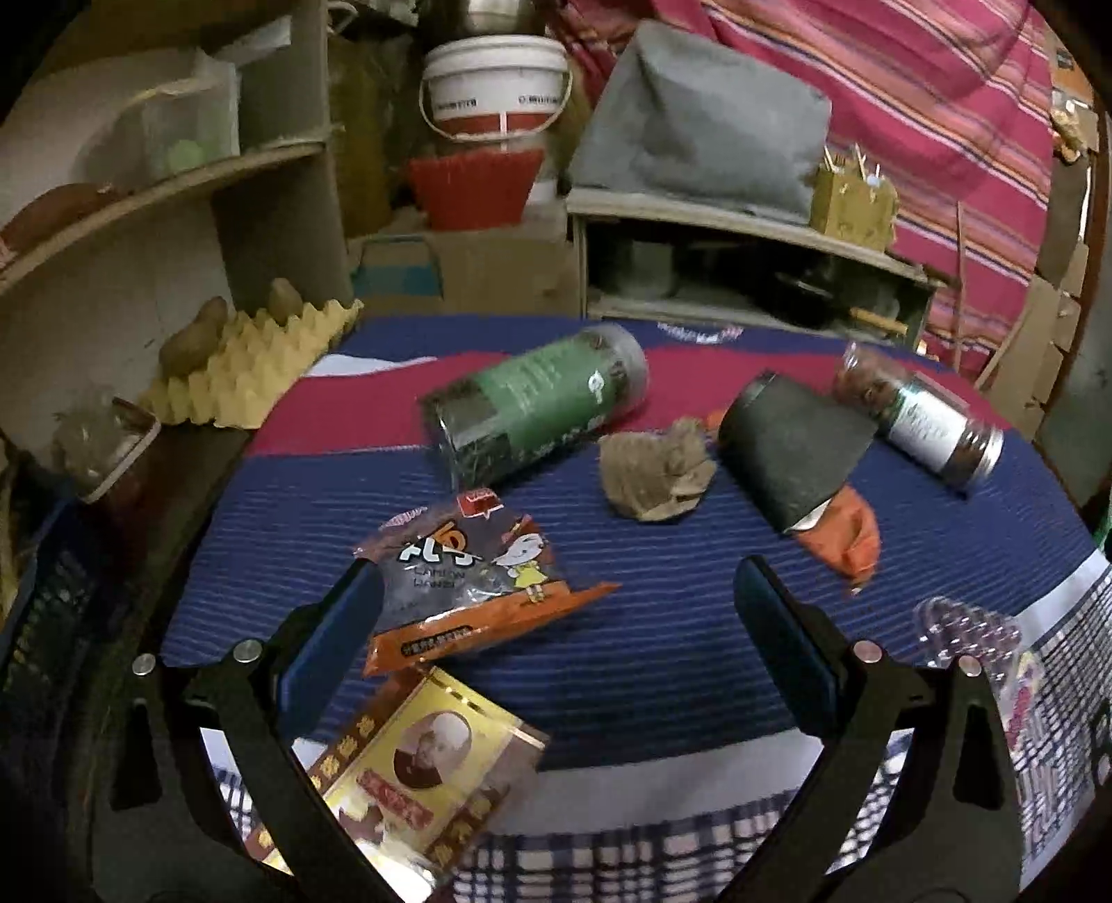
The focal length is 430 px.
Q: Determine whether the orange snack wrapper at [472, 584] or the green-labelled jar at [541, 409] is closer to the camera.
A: The orange snack wrapper
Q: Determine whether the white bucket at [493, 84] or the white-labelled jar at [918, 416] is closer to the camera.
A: The white-labelled jar
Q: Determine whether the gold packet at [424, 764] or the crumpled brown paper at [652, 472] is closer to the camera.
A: The gold packet
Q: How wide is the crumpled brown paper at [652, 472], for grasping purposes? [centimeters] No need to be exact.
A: 4 cm
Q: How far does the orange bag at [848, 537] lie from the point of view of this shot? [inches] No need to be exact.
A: 7 in
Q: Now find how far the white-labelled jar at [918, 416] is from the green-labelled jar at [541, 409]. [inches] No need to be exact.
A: 10 in
